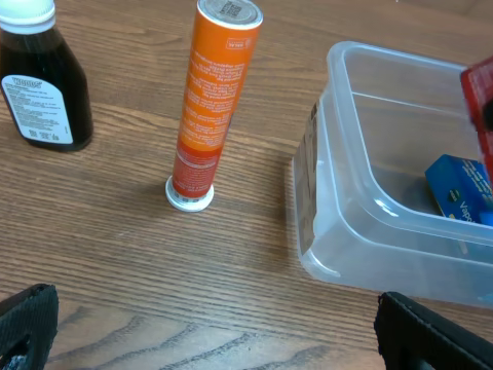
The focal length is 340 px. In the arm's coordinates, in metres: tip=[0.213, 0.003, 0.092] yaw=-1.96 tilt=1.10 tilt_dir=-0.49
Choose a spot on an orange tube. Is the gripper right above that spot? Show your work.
Orange tube: at (214, 103)
Where the gripper would land: (175, 362)
Offset right in the image ≈ 0.001 m
Offset up in the image ≈ 0.095 m
Image right, in the arm's axes = (cos(yaw), sin(yaw)) = (cos(-1.96), sin(-1.96)) = (-0.379, -0.925)
Image up, in the arm's axes = (-sin(yaw), cos(yaw)) = (0.925, -0.379)
Move = offset right × image right + offset up × image up = 0.001 × (-0.379, -0.925) + 0.095 × (0.925, -0.379) = (0.087, -0.037) m
Target = tip + move = (0.213, 0.003) + (0.087, -0.037) = (0.300, -0.034) m
Length of the move = √(0.087² + (-0.037)²) = 0.095 m
Lined up (within 0.02 m)? 0.095 ≥ 0.02, so no
